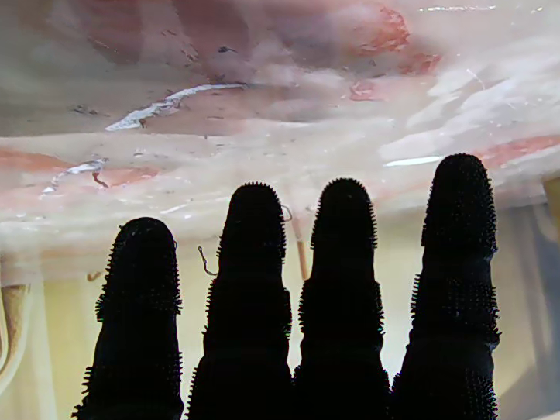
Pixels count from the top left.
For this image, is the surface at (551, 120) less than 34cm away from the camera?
yep
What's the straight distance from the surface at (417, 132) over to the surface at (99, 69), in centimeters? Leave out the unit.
13
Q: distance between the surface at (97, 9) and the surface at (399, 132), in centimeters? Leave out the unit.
13
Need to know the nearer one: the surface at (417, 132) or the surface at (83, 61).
surface at (83, 61)
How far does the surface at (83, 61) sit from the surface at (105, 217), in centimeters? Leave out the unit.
16
